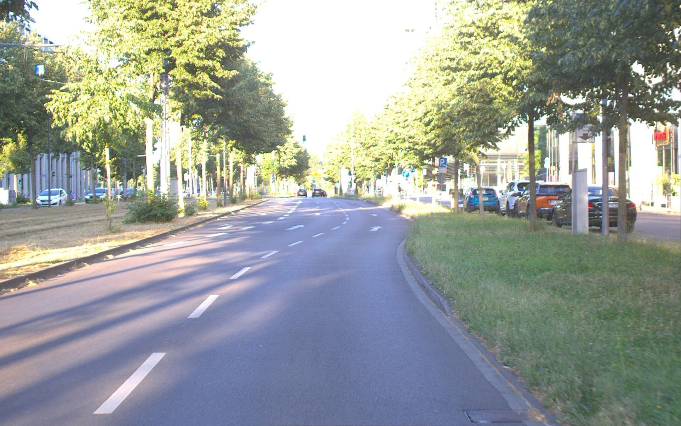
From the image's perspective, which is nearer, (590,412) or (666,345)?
(590,412)

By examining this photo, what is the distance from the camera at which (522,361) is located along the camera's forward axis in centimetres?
1044

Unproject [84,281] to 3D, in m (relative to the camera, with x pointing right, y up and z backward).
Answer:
(-3.97, -1.13, -19.04)

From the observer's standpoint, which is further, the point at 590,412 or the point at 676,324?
the point at 676,324

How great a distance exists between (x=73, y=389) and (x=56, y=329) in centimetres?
375

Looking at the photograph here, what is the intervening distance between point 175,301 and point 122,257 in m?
9.59

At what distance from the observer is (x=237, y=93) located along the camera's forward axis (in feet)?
169

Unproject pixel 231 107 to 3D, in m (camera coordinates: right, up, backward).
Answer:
(-4.55, 4.26, -51.64)

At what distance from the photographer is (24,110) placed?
65190 millimetres

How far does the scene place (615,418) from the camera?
762 cm

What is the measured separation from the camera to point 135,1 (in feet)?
135

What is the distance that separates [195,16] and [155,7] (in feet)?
4.94

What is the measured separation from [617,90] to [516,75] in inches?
301

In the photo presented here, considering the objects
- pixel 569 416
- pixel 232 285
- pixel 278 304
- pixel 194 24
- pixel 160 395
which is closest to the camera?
pixel 569 416

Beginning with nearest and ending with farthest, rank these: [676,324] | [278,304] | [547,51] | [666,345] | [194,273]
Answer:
[666,345] < [676,324] < [278,304] < [194,273] < [547,51]

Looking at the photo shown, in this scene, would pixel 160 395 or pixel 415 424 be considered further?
pixel 160 395

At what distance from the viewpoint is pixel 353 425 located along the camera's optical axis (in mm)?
8032

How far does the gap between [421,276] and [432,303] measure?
457 cm

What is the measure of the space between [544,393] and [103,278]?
1213 cm

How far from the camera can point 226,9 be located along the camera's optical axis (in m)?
42.3

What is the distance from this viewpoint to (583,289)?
15.7 metres

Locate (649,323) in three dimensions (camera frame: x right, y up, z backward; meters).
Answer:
(3.19, -1.17, -12.44)

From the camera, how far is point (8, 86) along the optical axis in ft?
202
